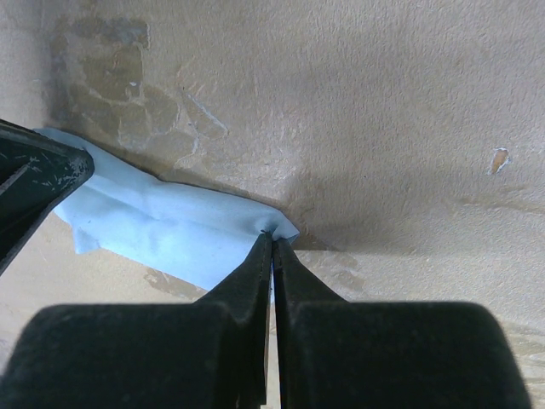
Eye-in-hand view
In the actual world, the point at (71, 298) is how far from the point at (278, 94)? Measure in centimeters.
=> 22.3 cm
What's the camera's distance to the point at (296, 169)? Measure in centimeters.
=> 12.9 cm
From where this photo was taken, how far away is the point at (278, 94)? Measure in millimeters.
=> 115 mm
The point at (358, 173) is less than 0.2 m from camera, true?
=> yes
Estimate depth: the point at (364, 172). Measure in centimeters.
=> 12.2 cm
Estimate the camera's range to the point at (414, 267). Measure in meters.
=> 0.138 m
